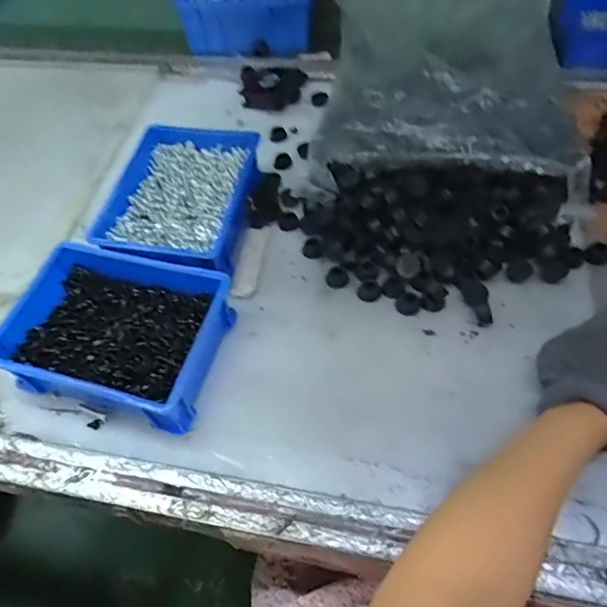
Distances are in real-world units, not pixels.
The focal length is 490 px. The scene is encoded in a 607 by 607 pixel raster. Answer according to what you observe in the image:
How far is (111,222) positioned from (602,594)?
54.6 centimetres

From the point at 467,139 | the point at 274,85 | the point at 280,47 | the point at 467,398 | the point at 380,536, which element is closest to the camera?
the point at 380,536

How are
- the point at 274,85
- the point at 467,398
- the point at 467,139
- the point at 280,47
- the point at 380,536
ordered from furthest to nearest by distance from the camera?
the point at 280,47, the point at 274,85, the point at 467,139, the point at 467,398, the point at 380,536

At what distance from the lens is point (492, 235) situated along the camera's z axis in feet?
1.72

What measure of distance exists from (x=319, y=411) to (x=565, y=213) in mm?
340

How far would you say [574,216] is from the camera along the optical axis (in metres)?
0.54

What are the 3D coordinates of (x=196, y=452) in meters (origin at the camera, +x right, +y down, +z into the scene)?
(-0.096, 0.134, 0.435)

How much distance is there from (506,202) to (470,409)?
23.3 cm

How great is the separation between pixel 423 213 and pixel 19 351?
422 millimetres

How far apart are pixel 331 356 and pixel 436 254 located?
158 mm

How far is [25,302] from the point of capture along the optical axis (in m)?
0.48

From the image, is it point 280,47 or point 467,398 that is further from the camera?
point 280,47

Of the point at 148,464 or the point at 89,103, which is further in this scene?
the point at 89,103

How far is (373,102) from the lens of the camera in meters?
0.57

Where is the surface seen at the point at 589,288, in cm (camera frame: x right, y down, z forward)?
(28.7, -1.5, 50.8)

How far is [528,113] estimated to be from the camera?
0.55 m

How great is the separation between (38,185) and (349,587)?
1.981ft

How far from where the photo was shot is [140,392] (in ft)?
1.41

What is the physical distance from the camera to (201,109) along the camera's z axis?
700 mm

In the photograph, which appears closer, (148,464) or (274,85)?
(148,464)

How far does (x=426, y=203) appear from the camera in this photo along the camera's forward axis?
531 mm

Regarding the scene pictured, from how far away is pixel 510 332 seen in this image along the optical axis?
0.49 m

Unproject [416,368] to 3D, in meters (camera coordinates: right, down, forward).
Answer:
(0.106, 0.062, 0.470)
